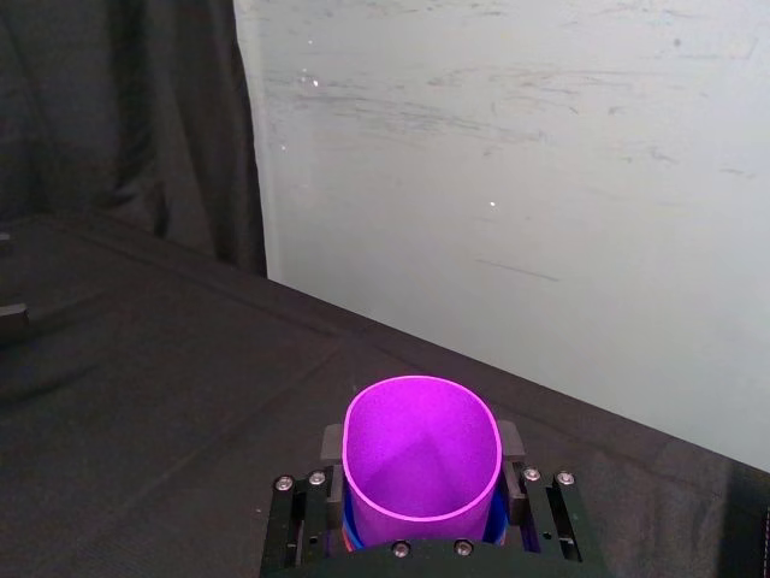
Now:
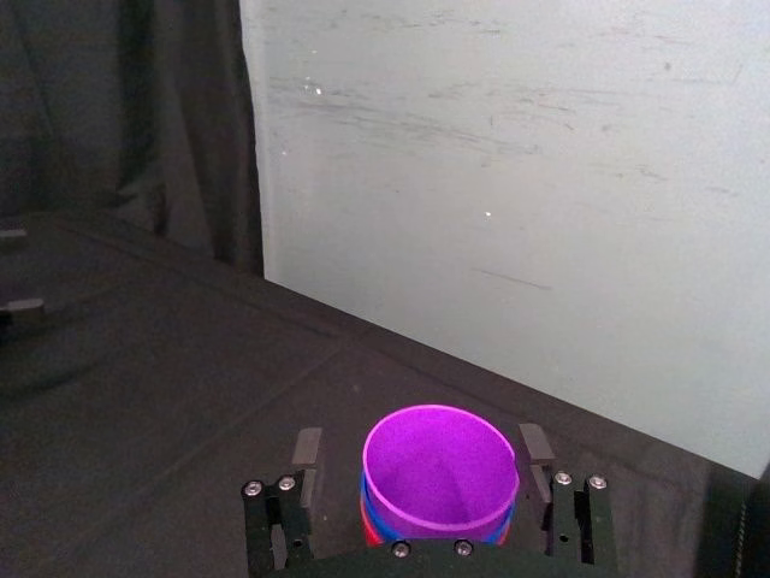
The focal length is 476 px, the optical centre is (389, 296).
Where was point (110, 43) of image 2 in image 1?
[102, 41]
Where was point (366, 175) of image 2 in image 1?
[366, 167]
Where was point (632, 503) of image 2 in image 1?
[647, 507]
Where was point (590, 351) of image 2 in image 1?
[601, 342]
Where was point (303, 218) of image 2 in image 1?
[305, 214]
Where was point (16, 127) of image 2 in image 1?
[10, 129]
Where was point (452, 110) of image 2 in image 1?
[453, 97]
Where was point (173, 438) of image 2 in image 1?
[165, 446]
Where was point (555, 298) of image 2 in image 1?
[563, 288]
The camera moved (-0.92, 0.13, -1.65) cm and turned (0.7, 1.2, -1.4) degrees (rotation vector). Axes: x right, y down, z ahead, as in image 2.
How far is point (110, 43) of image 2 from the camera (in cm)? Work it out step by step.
Match in image 1: (102, 41)
Lens distortion: small
With the camera's turn undone = (102, 41) rotated by (-0.7, -1.2, 1.4) degrees = (97, 38)
Disparity in x = 97 - 110 = -13 px
Pixels from centre = 97 - 389 = -292 px
Depth = (focal length * move right - pixels from centre * move ahead) / disparity = (476 * (-0.92) - (-292) * (-1.65)) / (-13) = (-437.92 - 481.8) / (-13) = -919.72 / (-13) = 70.7 cm
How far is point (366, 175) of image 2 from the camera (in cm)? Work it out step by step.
Match in image 1: (366, 167)
Lens distortion: small
With the camera's turn undone = (366, 167) rotated by (-0.7, -1.2, 1.4) degrees = (359, 172)
Disparity in x = 359 - 366 = -7 px, too small to triangulate
Depth: about 77.9 cm
